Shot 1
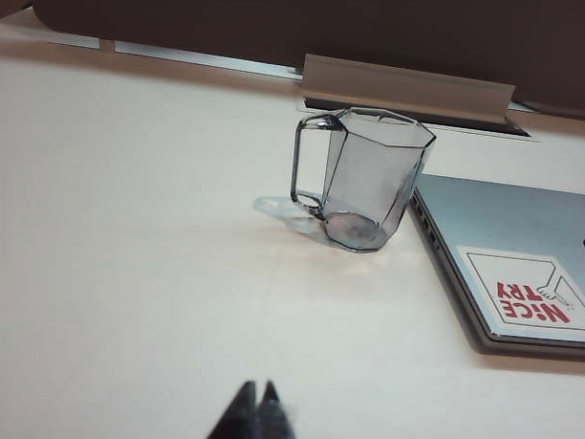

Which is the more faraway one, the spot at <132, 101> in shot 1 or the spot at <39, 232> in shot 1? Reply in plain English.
The farther one is the spot at <132, 101> in shot 1.
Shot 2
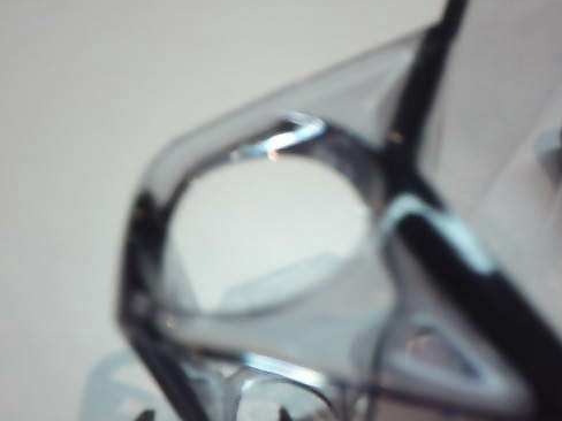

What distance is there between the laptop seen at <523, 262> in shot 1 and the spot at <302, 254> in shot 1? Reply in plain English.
Around 18.6 cm.
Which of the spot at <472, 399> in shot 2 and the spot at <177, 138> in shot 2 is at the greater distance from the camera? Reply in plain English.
The spot at <177, 138> in shot 2 is more distant.
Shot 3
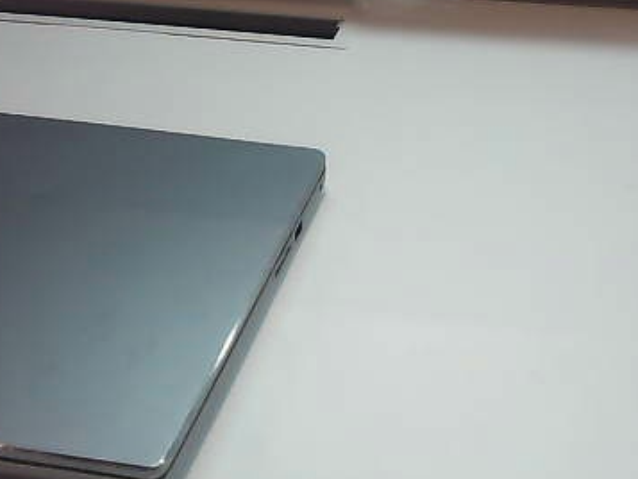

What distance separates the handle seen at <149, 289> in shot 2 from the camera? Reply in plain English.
Looks like 15.2 cm.
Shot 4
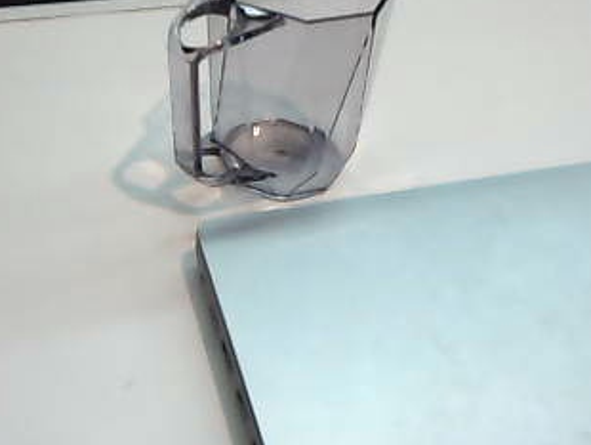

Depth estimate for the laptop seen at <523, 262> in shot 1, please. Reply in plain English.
36.2 cm, roughly.
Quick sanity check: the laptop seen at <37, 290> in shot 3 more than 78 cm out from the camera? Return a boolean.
False
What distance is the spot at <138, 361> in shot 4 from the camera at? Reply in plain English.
33.4 cm.
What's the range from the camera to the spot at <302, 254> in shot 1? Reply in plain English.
35.7 cm, roughly.
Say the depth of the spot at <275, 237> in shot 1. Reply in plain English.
Somewhere near 37.1 cm.
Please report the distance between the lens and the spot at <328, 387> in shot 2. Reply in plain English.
That's 13.7 cm.
